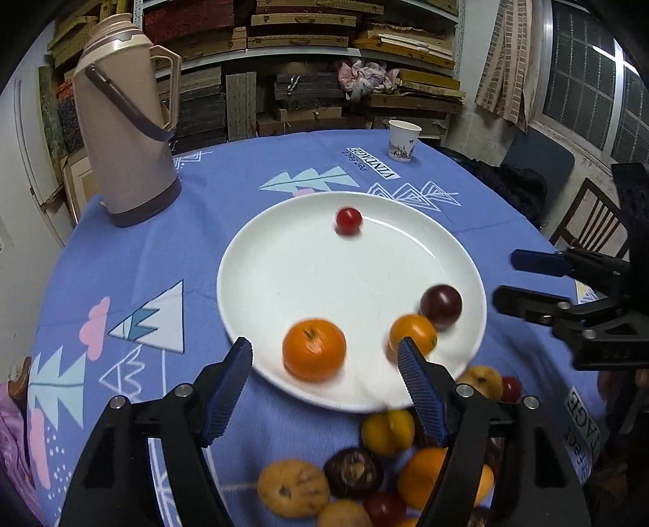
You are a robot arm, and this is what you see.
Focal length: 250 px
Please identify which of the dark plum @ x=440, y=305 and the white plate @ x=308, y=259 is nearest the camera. dark plum
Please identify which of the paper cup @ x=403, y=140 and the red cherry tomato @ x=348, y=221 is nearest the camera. red cherry tomato
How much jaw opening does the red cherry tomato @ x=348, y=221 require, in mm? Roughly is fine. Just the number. 31
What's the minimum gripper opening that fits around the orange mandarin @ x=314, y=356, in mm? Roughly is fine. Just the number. 44
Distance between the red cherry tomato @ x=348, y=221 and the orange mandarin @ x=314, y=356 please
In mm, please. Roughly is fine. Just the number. 174
